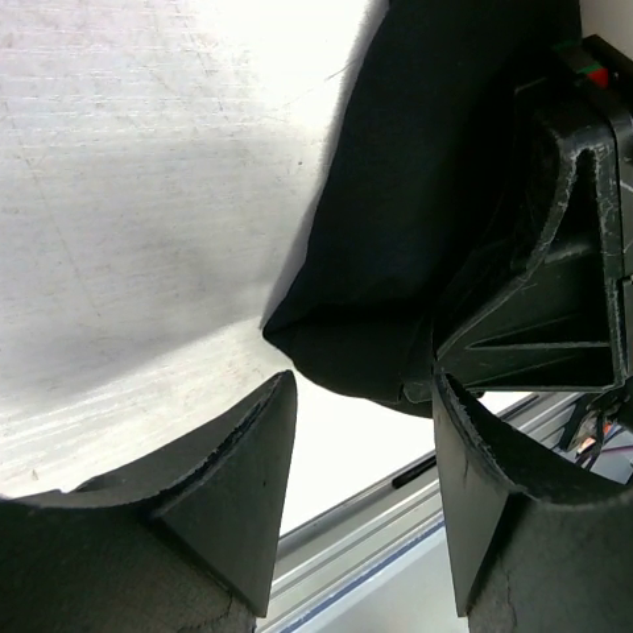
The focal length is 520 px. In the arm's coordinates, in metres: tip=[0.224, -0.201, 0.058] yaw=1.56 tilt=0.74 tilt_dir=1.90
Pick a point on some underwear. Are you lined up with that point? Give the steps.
Underwear: pixel (401, 238)
Where the gripper would land if it went straight down: (283, 309)
Offset right in the image ≈ 0.045 m
Offset up in the image ≈ 0.015 m
Image right, in the arm's axes = (cos(yaw), sin(yaw)) = (cos(1.56), sin(1.56)) = (0.011, 1.000)
Image up, in the arm's axes = (-sin(yaw), cos(yaw)) = (-1.000, 0.011)
Move = offset right * image right + offset up * image up = 0.045 * (0.011, 1.000) + 0.015 * (-1.000, 0.011) = (-0.015, 0.045) m
Target = tip + move = (0.224, -0.201) + (-0.015, 0.045) = (0.209, -0.156) m
Distance to move = sqrt((-0.015)^2 + 0.045^2) = 0.047 m
Lined up (within 0.02 m)? 0.047 >= 0.02, so no
